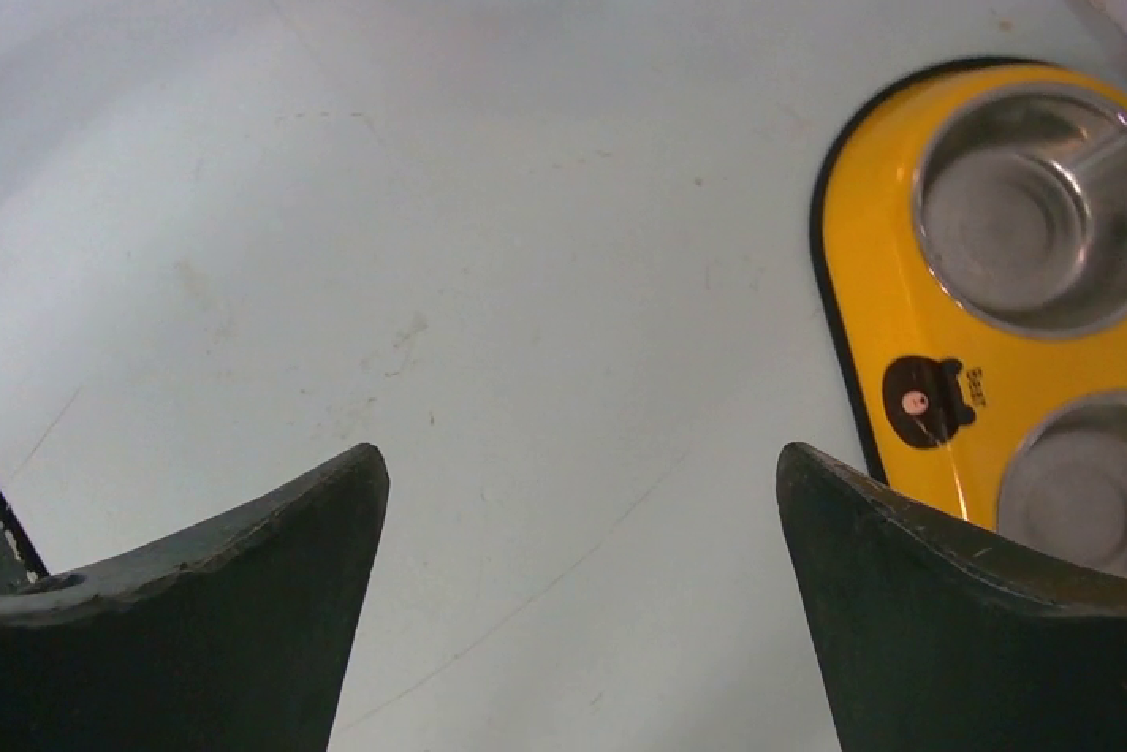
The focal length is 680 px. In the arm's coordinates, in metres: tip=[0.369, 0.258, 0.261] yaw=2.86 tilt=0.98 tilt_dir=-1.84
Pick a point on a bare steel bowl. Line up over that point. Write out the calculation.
Bare steel bowl: at (1047, 205)
Where the gripper would land: (593, 446)
Offset right in the picture ≈ 0.267 m
Offset up in the picture ≈ 0.136 m
Picture right, in the arm's axes = (cos(yaw), sin(yaw)) = (cos(2.86), sin(2.86)) = (-0.961, 0.278)
Picture up, in the arm's axes = (-sin(yaw), cos(yaw)) = (-0.278, -0.961)
Move = offset right × picture right + offset up × picture up = 0.267 × (-0.961, 0.278) + 0.136 × (-0.278, -0.961) = (-0.294, -0.056) m
Target = tip + move = (0.369, 0.258) + (-0.294, -0.056) = (0.075, 0.202) m
Distance to move = √((-0.294)² + (-0.056)²) = 0.299 m
Already lined up (within 0.02 m)? 0.299 ≥ 0.02, so no
